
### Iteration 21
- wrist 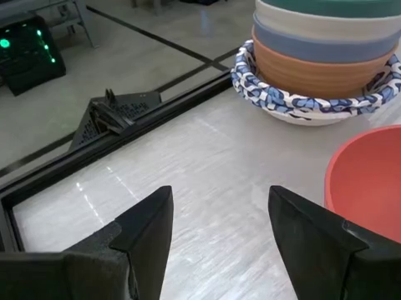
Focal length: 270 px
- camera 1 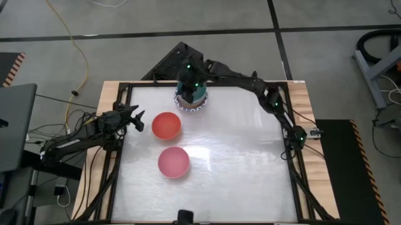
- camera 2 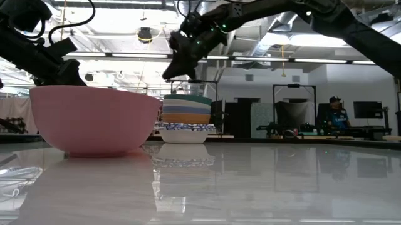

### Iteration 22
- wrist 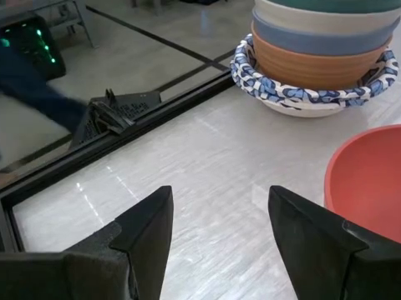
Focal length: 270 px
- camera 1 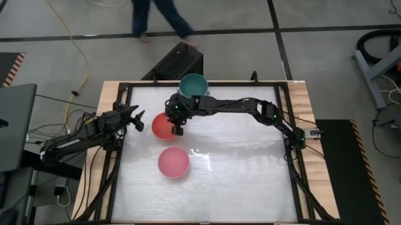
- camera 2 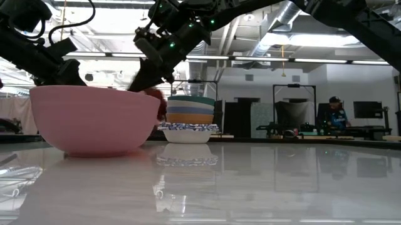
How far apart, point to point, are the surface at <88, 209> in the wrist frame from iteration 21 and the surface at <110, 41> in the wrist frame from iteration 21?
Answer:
2.406 m.
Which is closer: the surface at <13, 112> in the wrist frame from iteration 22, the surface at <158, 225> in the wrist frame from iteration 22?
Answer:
The surface at <158, 225> in the wrist frame from iteration 22.
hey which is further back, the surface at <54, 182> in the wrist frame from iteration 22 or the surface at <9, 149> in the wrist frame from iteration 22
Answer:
The surface at <9, 149> in the wrist frame from iteration 22.
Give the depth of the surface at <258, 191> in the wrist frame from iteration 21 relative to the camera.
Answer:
0.280 m.
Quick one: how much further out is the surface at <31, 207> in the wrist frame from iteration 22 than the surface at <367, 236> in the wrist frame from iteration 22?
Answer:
0.220 m.
